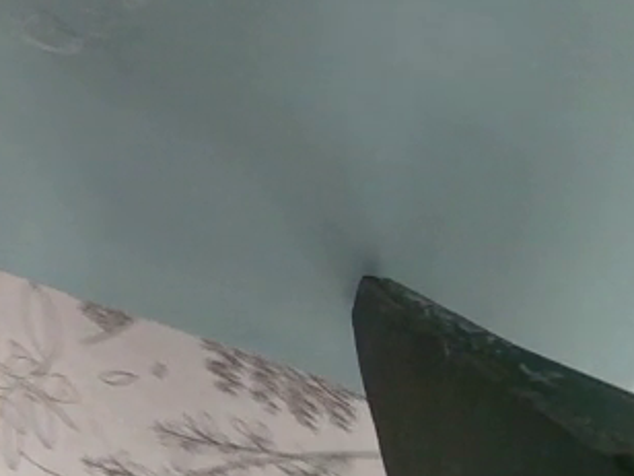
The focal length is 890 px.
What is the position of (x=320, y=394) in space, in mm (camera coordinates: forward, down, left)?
(177, 30, 0)

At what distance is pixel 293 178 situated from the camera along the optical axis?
15.3cm

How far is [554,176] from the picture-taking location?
14.2 cm

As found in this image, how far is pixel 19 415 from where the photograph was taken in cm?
20.8

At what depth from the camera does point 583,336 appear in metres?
0.156

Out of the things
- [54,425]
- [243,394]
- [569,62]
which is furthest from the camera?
[54,425]

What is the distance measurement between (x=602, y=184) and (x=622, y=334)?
0.088 feet

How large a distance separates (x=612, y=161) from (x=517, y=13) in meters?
0.026

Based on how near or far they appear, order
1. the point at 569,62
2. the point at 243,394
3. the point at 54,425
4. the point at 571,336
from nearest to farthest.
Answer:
the point at 569,62, the point at 571,336, the point at 243,394, the point at 54,425

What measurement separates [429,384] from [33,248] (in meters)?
0.091

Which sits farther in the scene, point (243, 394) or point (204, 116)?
point (243, 394)

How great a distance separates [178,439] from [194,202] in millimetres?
62

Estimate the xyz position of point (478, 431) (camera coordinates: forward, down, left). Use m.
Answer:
(0.110, 0.022, -0.017)

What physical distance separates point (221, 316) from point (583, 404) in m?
0.087

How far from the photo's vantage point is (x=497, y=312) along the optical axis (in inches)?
6.20

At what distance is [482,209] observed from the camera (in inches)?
5.84

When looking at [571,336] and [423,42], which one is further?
[571,336]

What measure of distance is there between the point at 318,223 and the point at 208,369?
4.4cm

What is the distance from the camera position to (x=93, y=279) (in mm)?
178

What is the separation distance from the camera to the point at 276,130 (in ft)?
0.490

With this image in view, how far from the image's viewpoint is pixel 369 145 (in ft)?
0.481

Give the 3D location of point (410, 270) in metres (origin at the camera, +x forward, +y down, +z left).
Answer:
(0.157, 0.005, -0.015)
